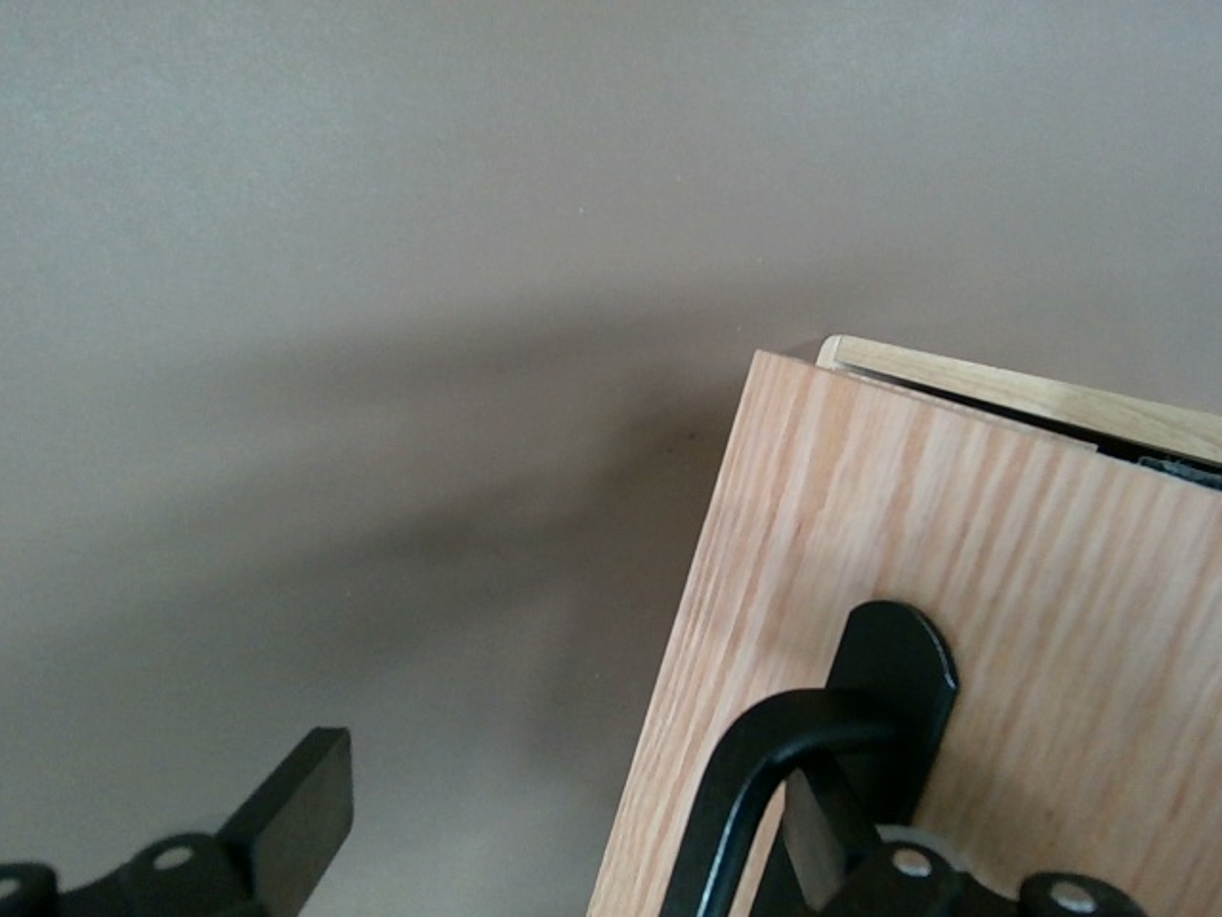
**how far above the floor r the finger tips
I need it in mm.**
I'd estimate 214 millimetres.

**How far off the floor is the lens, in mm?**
The camera is at 348 millimetres.

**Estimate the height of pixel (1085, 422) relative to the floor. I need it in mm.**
Its height is 167 millimetres.

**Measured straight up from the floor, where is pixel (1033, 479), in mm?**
It's 255 millimetres up.

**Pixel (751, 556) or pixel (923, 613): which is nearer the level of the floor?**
It's pixel (751, 556).

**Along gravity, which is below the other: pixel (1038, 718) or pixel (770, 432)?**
Pixel (770, 432) is lower.

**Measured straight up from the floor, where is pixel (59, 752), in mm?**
It's 0 millimetres up.

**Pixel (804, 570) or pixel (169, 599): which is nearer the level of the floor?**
Pixel (169, 599) is lower.

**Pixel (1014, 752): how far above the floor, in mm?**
Its height is 271 millimetres.

